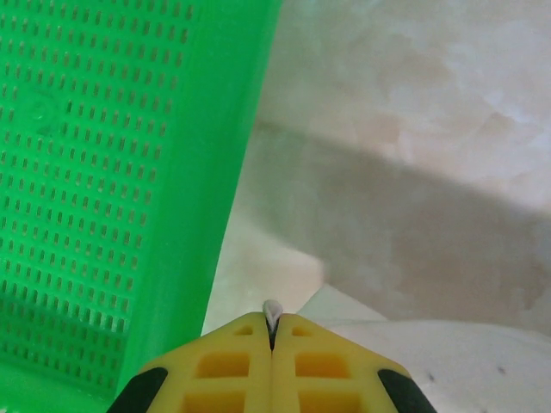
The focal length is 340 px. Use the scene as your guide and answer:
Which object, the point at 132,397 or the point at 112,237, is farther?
the point at 112,237

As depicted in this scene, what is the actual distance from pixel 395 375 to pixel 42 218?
0.628 ft

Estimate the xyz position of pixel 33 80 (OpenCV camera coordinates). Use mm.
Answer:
(-125, -68, 177)

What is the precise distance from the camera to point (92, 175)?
0.176 m

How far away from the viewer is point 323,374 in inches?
2.88

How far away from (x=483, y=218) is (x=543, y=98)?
0.058m

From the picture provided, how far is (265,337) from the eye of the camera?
77 millimetres

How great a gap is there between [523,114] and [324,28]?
99mm

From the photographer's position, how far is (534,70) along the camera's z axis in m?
0.149

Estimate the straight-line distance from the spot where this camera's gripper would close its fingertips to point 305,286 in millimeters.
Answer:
77

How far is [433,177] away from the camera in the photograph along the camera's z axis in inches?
6.20

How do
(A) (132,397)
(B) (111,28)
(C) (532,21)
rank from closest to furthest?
(A) (132,397)
(C) (532,21)
(B) (111,28)

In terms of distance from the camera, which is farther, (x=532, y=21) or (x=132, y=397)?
(x=532, y=21)

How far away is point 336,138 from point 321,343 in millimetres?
111

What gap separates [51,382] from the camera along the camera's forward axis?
0.616ft

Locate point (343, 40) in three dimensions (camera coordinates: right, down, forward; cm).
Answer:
(3.5, -8.0, 15.9)

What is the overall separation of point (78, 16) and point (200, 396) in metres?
0.193

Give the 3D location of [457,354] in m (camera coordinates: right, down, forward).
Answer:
(0.089, 0.069, 0.160)

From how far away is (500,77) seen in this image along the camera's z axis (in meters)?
0.151

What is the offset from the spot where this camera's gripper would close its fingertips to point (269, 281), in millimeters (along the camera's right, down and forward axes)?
(-1, 2, 78)

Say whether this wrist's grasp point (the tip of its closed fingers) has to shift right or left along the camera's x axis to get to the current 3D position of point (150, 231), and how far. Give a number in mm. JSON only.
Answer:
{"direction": "left", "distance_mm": 62}

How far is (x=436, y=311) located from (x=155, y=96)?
0.173 metres

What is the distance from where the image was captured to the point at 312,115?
164 millimetres

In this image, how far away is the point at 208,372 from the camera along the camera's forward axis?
0.072 metres

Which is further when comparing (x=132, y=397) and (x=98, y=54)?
(x=98, y=54)

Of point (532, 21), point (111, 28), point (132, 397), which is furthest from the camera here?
point (111, 28)

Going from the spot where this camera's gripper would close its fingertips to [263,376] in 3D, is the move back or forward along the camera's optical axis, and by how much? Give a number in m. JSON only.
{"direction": "back", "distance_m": 0.032}
